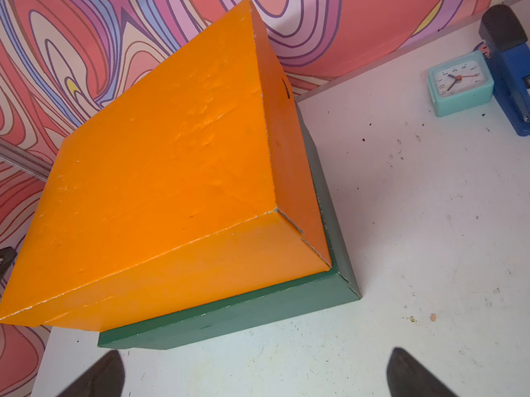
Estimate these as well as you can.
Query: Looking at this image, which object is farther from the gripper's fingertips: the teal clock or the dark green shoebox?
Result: The teal clock.
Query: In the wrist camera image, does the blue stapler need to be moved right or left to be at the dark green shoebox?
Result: Left.
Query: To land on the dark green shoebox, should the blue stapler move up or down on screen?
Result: Down.
